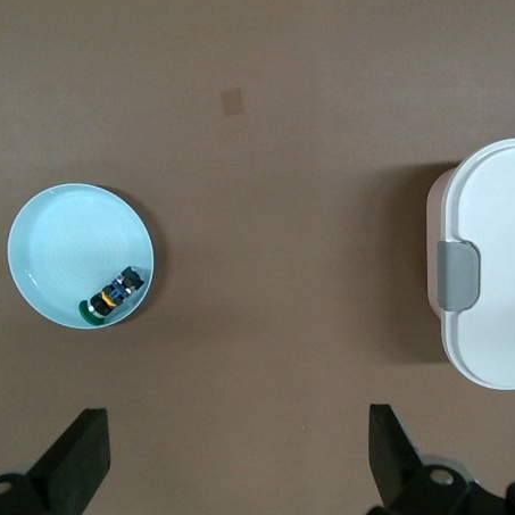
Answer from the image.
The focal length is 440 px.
1. Planning a pinch grasp: is the light blue plate narrower than the 32 cm finger gap? Return a boolean.
true
